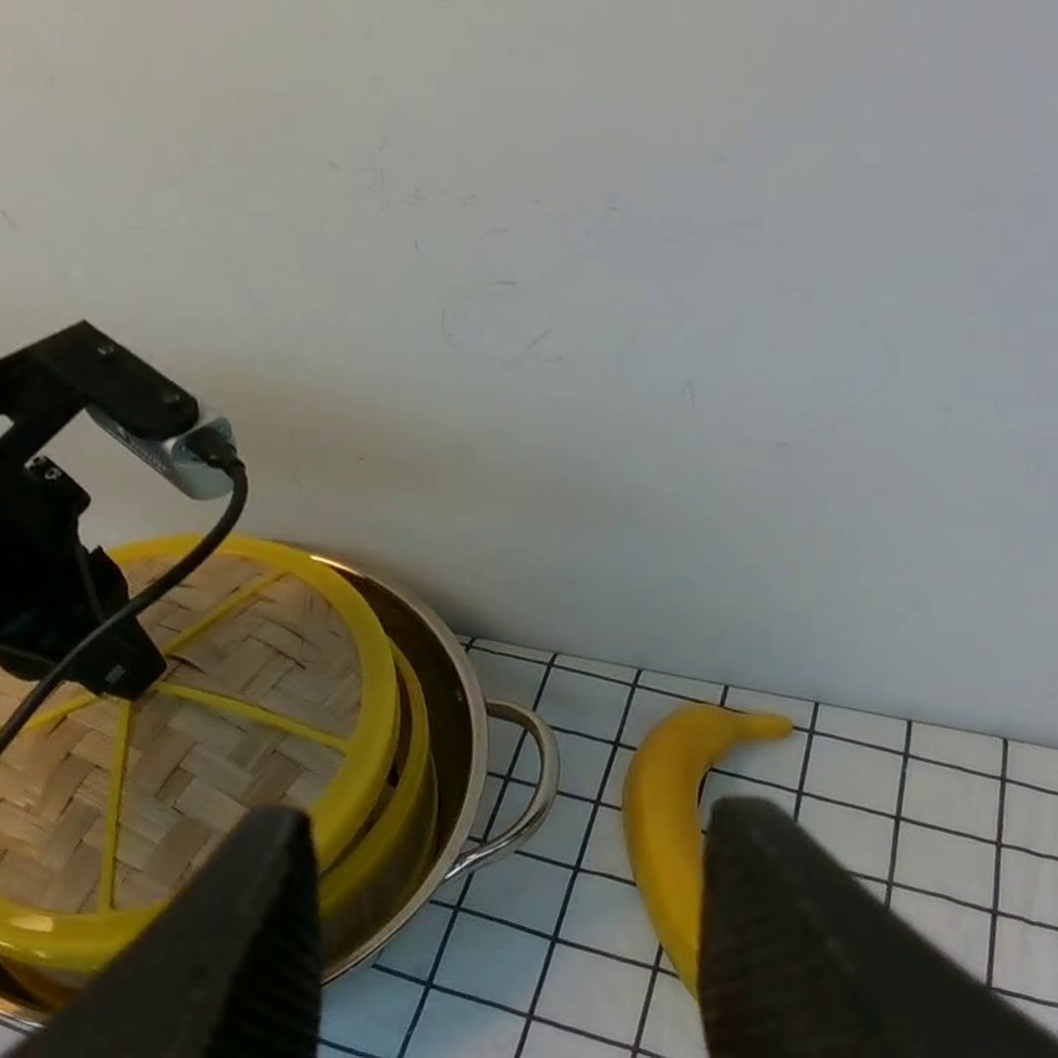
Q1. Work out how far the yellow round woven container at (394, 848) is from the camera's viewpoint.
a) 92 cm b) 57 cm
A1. b

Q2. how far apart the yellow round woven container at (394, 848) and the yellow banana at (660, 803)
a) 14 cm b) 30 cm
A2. a

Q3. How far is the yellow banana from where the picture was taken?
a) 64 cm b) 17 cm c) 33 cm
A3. a

